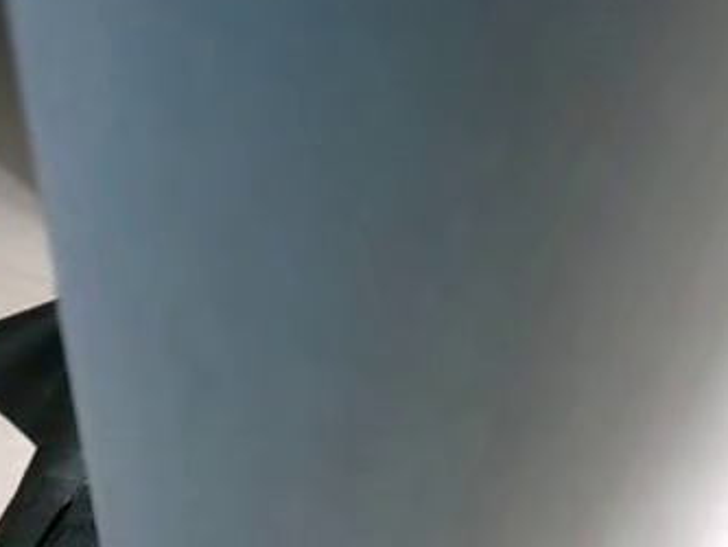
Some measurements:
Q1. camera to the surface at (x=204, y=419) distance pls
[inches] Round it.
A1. around 2 in

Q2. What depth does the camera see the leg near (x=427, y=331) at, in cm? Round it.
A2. around 4 cm

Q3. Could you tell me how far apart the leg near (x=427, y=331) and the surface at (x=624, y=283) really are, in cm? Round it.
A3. around 1 cm

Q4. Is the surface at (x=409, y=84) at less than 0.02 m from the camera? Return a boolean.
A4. false

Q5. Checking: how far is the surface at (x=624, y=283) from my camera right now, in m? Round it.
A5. around 0.04 m

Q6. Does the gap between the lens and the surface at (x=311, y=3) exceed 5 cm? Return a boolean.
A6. false

